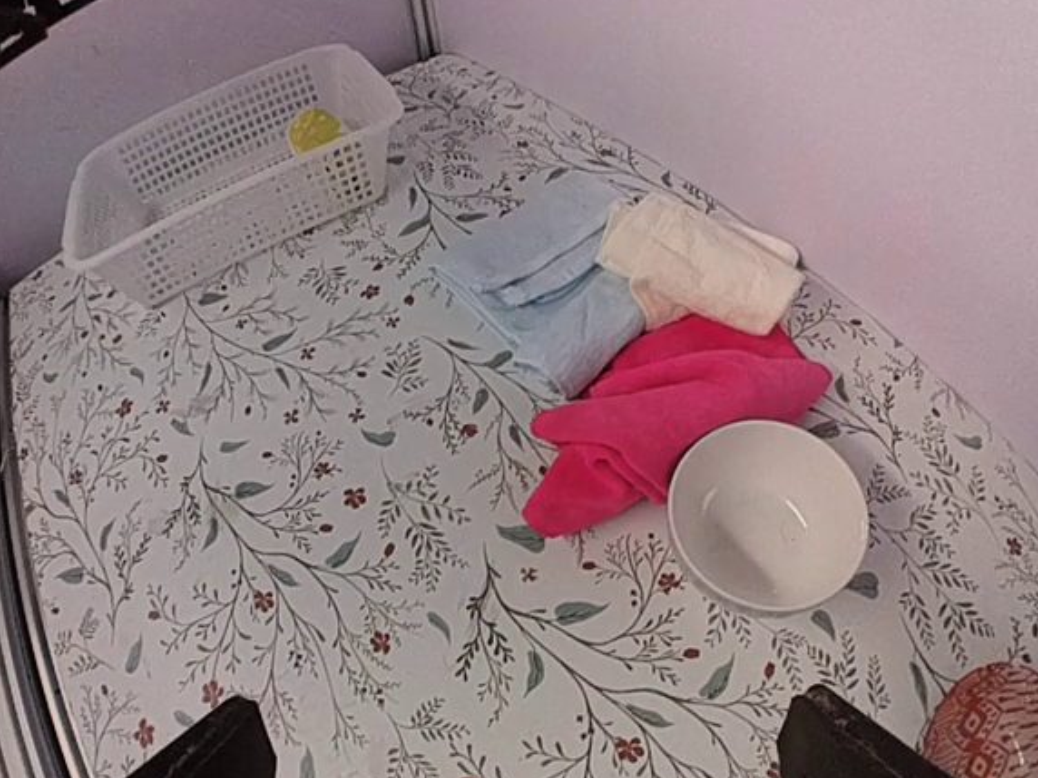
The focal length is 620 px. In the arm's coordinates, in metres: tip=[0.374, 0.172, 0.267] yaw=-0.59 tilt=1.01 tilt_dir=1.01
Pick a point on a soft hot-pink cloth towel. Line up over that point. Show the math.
Soft hot-pink cloth towel: at (699, 376)
Where the gripper would land: (555, 761)
Error right in the image ≈ 0.101 m
Error up in the image ≈ 0.216 m
Image right, in the arm's axes = (cos(yaw), sin(yaw)) = (cos(-0.59), sin(-0.59)) = (0.831, -0.556)
Image up, in the arm's axes = (-sin(yaw), cos(yaw)) = (0.556, 0.831)
Move = error right · image right + error up · image up = 0.101 · (0.831, -0.556) + 0.216 · (0.556, 0.831) = (0.204, 0.123) m
New position = tip + move = (0.374, 0.172) + (0.204, 0.123) = (0.578, 0.295) m
Distance to move = √(0.204² + 0.123²) = 0.238 m
Lined up before the move (within 0.02 m)? 0.238 ≥ 0.02, so no
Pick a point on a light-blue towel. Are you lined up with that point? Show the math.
Light-blue towel: at (565, 314)
Where the gripper would land: (555, 761)
Error right in the image ≈ 0.022 m
Error up in the image ≈ 0.290 m
Image right, in the arm's axes = (cos(yaw), sin(yaw)) = (cos(-0.59), sin(-0.59)) = (0.831, -0.556)
Image up, in the arm's axes = (-sin(yaw), cos(yaw)) = (0.556, 0.831)
Move = error right · image right + error up · image up = 0.022 · (0.831, -0.556) + 0.290 · (0.556, 0.831) = (0.180, 0.229) m
New position = tip + move = (0.374, 0.172) + (0.180, 0.229) = (0.554, 0.401) m
Distance to move = √(0.180² + 0.229²) = 0.291 m
Lined up (within 0.02 m)? 0.291 ≥ 0.02, so no
